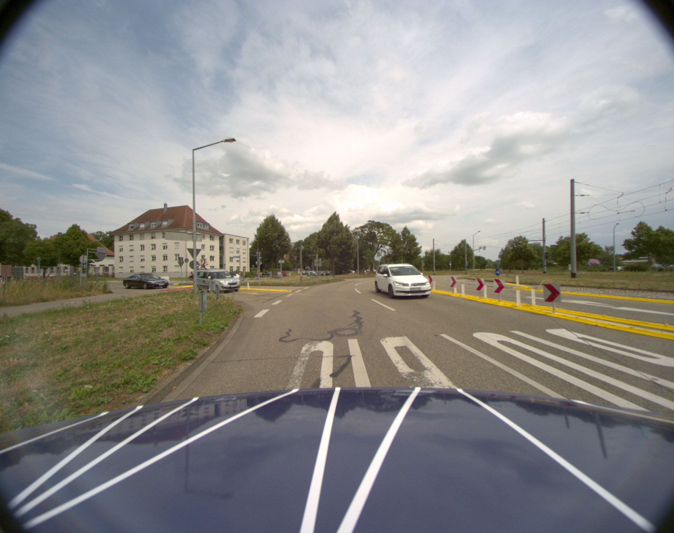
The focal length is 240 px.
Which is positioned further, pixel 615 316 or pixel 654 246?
pixel 654 246

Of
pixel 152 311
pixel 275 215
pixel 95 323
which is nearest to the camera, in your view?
pixel 95 323

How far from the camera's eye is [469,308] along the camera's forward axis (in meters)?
8.16

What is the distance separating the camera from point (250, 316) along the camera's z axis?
8703 millimetres

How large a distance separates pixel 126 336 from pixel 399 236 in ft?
172

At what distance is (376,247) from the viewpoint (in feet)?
185

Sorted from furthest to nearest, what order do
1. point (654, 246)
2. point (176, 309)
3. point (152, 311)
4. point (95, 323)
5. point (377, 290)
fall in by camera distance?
point (654, 246), point (377, 290), point (176, 309), point (152, 311), point (95, 323)

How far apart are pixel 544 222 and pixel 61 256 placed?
85395mm

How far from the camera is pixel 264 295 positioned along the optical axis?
629 inches

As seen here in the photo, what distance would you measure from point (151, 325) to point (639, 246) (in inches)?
3140

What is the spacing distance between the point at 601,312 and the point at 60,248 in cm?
7060

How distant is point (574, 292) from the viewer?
10298 millimetres

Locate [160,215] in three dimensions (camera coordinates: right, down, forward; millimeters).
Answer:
(-45889, -13752, 61026)

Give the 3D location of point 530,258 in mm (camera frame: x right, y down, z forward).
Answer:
(47631, -2681, 58611)

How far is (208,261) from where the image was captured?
61.0m

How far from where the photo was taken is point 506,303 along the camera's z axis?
851cm

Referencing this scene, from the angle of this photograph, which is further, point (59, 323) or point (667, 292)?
point (667, 292)

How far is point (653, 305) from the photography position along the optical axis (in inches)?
291

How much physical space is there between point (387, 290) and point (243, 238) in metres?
70.9

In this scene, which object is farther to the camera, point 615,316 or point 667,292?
point 667,292

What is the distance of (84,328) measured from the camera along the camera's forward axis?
279 inches

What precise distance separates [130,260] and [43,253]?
46.1 feet

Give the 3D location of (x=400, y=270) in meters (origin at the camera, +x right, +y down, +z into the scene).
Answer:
(3.43, 0.09, 13.04)
